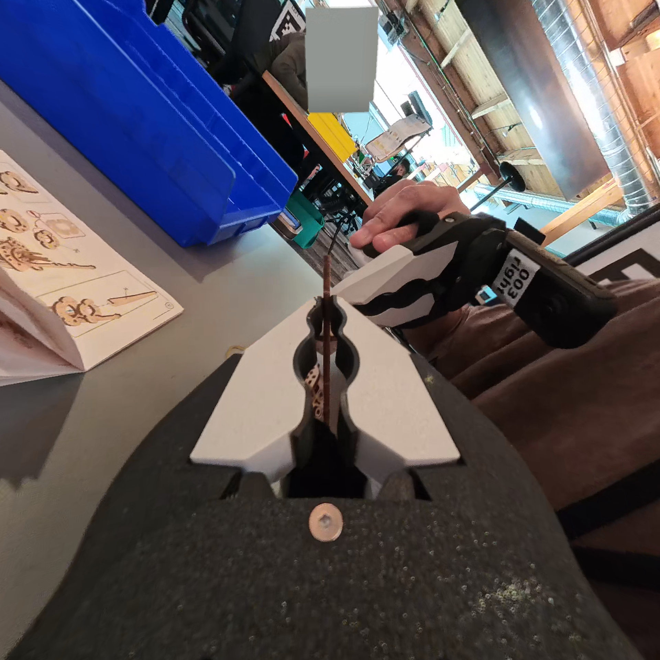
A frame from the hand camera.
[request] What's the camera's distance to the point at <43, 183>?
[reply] 215 mm
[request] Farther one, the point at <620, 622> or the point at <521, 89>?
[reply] the point at <521, 89>
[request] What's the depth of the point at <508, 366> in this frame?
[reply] 316 mm
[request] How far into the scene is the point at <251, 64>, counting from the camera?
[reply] 1395 mm
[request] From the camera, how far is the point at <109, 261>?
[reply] 215 mm
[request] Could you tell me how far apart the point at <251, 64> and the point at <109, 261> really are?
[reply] 1760 mm
